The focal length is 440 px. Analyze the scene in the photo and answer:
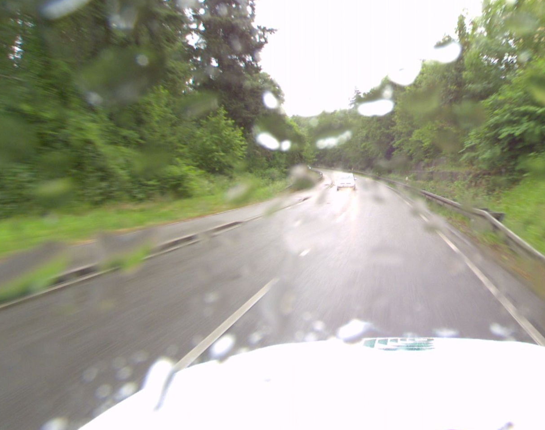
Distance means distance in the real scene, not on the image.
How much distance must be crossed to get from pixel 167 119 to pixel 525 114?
2191cm

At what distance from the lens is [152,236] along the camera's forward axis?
39.5ft

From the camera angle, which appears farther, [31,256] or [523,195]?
[523,195]

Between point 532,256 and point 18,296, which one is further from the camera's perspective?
point 18,296

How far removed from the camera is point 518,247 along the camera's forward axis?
657 cm

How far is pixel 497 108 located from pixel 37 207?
1722 cm

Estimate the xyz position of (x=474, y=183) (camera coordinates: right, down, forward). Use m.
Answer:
(8.43, -1.21, 16.78)

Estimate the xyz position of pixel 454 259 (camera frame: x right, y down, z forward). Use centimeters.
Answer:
(327, 82, 742)

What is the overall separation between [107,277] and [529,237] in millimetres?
8011

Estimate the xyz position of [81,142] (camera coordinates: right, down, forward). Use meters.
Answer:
(-6.78, -2.78, 18.82)

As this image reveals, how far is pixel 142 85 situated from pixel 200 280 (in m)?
25.1

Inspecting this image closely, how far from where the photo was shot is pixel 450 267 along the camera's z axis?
22.1 feet

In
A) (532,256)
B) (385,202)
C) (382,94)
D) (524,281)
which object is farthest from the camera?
(382,94)

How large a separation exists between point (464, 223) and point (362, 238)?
327 cm

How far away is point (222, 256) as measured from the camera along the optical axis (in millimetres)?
9364

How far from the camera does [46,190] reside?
1736 cm

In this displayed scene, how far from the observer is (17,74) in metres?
22.6

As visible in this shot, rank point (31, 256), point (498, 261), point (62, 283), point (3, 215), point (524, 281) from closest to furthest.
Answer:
1. point (524, 281)
2. point (498, 261)
3. point (62, 283)
4. point (31, 256)
5. point (3, 215)

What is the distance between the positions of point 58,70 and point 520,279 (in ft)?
65.7

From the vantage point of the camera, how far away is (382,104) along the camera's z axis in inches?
2544

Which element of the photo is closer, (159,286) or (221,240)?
(159,286)

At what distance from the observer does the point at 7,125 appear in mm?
18361

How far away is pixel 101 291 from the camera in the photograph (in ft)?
22.8
